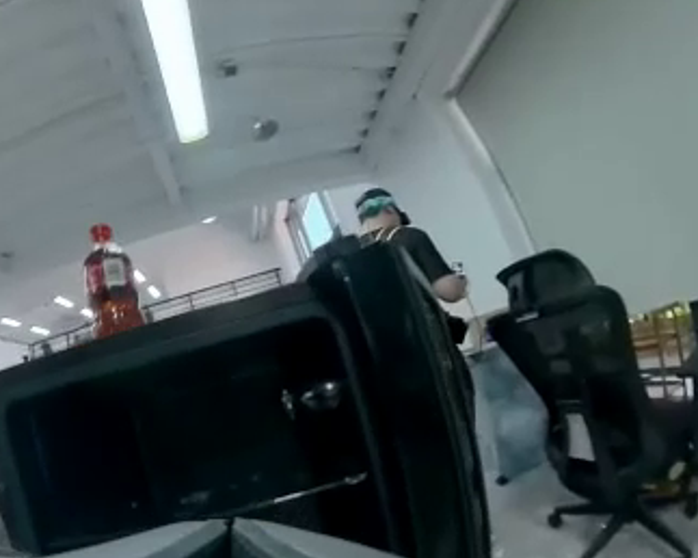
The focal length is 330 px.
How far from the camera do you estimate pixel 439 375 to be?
0.770 ft

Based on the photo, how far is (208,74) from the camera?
6.178ft

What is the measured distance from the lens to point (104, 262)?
28.9 centimetres

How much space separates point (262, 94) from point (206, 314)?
2.475 metres

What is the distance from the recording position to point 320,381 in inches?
11.84

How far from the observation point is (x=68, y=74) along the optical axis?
1.303 m

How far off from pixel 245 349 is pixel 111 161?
8.410 feet

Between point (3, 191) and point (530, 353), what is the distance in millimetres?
3165

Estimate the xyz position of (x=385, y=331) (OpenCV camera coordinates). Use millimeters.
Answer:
(27, 37, 244)

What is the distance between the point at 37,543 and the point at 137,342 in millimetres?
219

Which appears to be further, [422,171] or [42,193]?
[422,171]

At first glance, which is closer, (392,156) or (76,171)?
(76,171)

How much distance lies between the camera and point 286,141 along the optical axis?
2.870m

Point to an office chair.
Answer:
(603, 412)

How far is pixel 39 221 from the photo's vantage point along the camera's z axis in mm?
2012

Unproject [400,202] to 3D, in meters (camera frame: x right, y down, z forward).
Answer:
(0.485, -0.704, 3.214)

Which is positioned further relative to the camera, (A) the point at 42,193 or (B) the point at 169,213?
(B) the point at 169,213

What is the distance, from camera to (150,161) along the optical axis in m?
2.241
